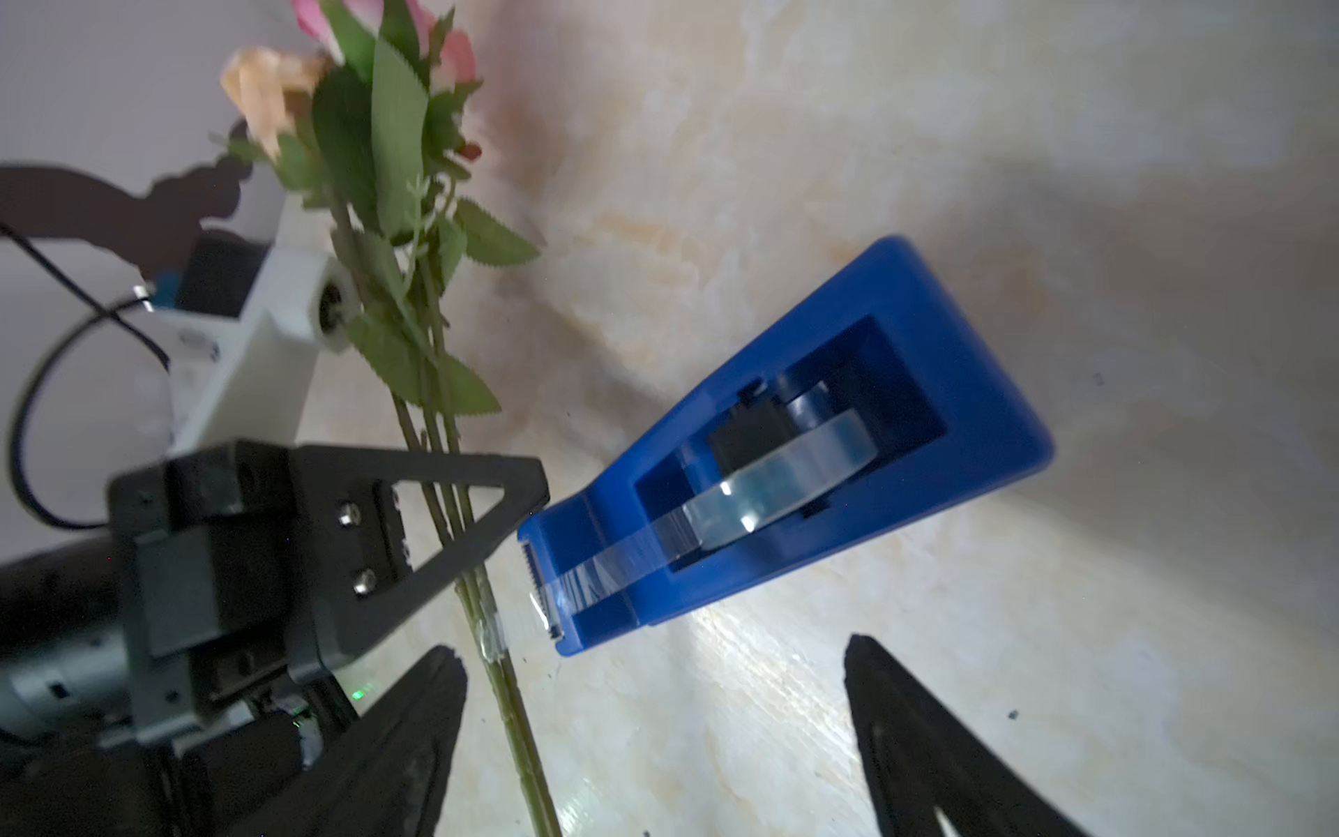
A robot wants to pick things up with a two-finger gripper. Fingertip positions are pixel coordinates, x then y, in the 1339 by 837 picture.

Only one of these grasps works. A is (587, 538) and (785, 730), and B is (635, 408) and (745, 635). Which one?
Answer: B

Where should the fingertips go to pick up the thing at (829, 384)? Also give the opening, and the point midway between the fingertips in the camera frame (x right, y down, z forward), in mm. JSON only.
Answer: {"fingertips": [[676, 378], [789, 611]], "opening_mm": 75, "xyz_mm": [24, 24, 146]}

